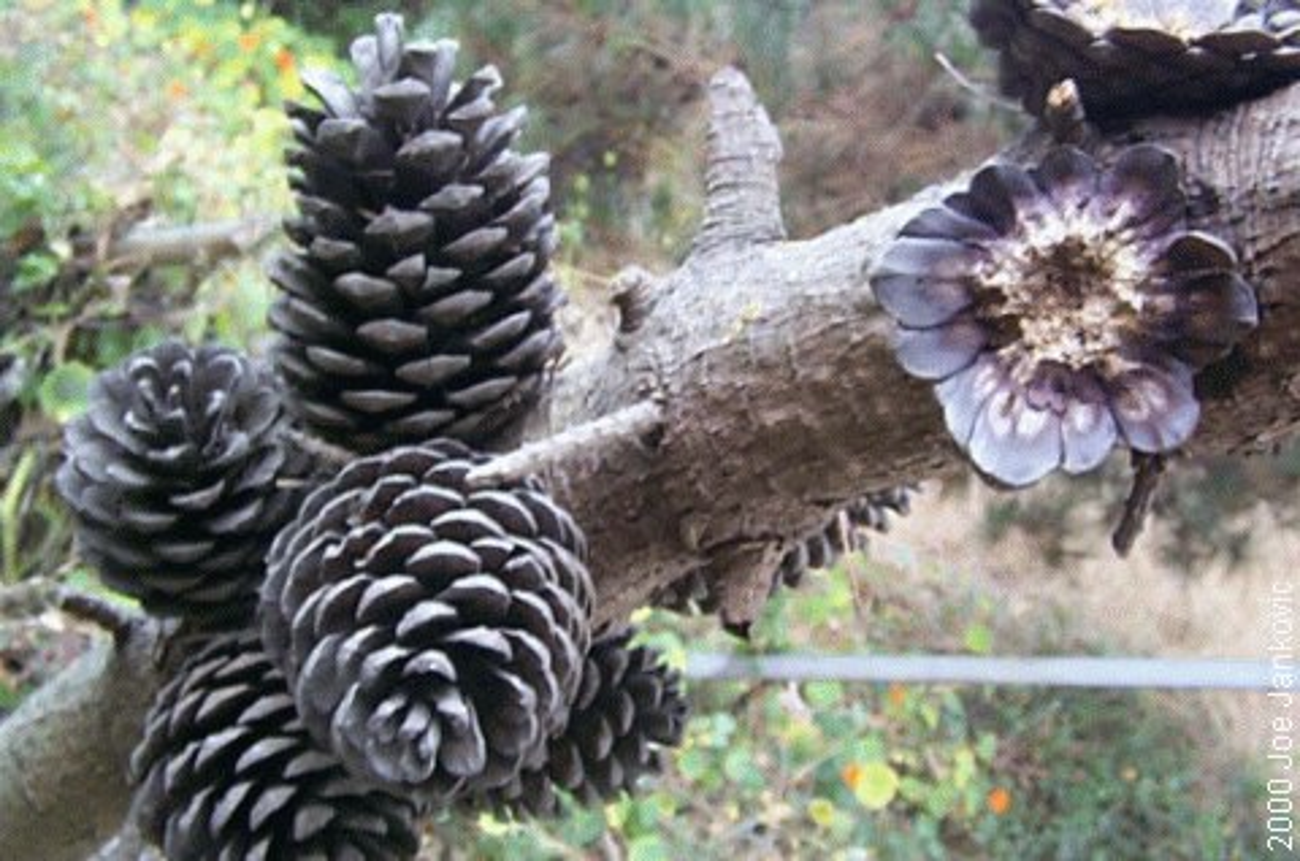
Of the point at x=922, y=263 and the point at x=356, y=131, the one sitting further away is the point at x=356, y=131.
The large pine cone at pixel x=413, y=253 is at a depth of 66.2 centimeters.
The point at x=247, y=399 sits 69.9 centimeters from the camera.
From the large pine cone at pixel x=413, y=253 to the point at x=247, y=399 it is 7.1 centimeters.
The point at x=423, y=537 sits 61.6 centimeters from the camera.
